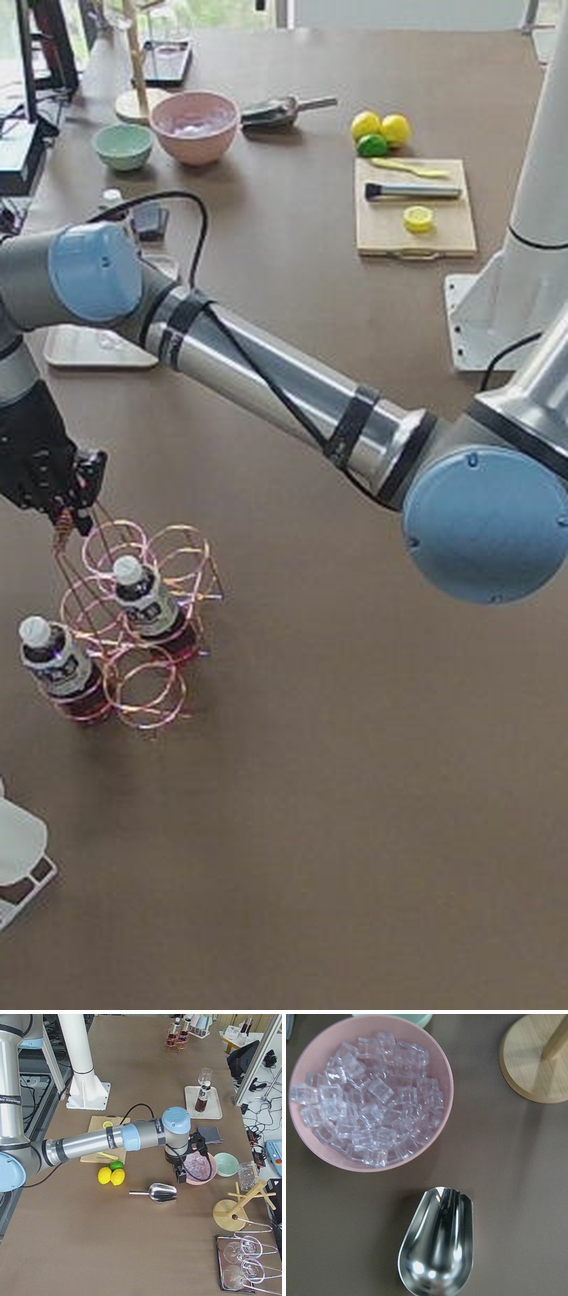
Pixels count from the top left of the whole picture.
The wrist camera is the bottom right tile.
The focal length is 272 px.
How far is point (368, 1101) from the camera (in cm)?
37.1
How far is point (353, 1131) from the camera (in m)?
0.35
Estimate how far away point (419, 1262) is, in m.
0.36
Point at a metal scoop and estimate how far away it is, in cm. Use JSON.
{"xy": [437, 1250], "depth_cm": 36.9}
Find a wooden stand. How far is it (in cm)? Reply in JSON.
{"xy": [549, 1057], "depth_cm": 41.1}
